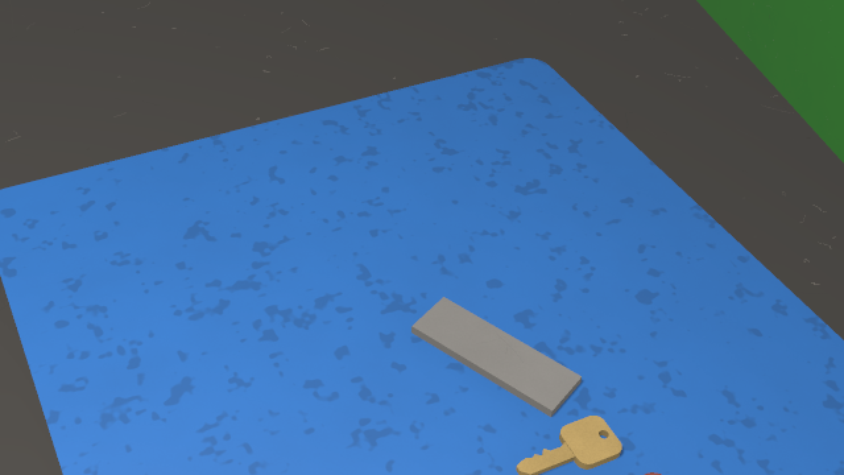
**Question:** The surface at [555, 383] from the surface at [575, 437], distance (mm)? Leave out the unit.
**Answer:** 27

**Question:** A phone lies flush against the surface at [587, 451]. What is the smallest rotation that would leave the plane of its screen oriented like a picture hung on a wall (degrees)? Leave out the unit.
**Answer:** 90

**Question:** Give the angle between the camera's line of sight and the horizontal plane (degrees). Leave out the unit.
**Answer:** 42

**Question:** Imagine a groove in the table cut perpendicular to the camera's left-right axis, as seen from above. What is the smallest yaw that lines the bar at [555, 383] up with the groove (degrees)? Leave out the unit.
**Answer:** 55

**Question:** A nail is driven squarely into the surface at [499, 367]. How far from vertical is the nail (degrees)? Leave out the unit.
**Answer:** 0

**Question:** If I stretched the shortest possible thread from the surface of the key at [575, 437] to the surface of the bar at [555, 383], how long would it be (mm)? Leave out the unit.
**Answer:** 8

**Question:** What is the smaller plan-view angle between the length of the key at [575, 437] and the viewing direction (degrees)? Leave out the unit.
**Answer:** 61

